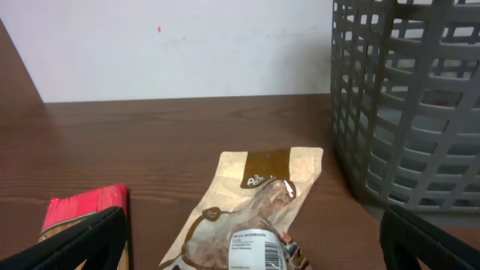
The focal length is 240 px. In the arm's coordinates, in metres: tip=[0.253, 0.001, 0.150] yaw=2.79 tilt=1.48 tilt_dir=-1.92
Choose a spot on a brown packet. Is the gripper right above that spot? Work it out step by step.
Brown packet: at (247, 208)
Going straight down, the gripper lands: below the image
Gap right in the image ≈ 0.002 m
Gap up in the image ≈ 0.134 m
Image right, in the arm's axes = (cos(yaw), sin(yaw)) = (cos(2.79), sin(2.79)) = (-0.939, 0.344)
Image up, in the arm's axes = (-sin(yaw), cos(yaw)) = (-0.344, -0.939)
Move = gap right × image right + gap up × image up = 0.002 × (-0.939, 0.344) + 0.134 × (-0.344, -0.939) = (-0.048, -0.125) m
Goal = tip + move = (0.253, 0.001) + (-0.048, -0.125) = (0.205, -0.124) m
Length of the move = √((-0.048)² + (-0.125)²) = 0.134 m
Lined up (within 0.02 m)? 0.134 ≥ 0.02, so no
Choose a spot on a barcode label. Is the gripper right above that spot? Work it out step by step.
Barcode label: at (272, 252)
Going straight down, the gripper lands: below the image
Gap right in the image ≈ 0.023 m
Gap up in the image ≈ 0.060 m
Image right, in the arm's axes = (cos(yaw), sin(yaw)) = (cos(2.79), sin(2.79)) = (-0.939, 0.344)
Image up, in the arm's axes = (-sin(yaw), cos(yaw)) = (-0.344, -0.939)
Move = gap right × image right + gap up × image up = 0.023 × (-0.939, 0.344) + 0.060 × (-0.344, -0.939) = (-0.042, -0.048) m
Goal = tip + move = (0.253, 0.001) + (-0.042, -0.048) = (0.211, -0.047) m
Length of the move = √((-0.042)² + (-0.048)²) = 0.064 m
Lined up (within 0.02 m)? 0.064 ≥ 0.02, so no
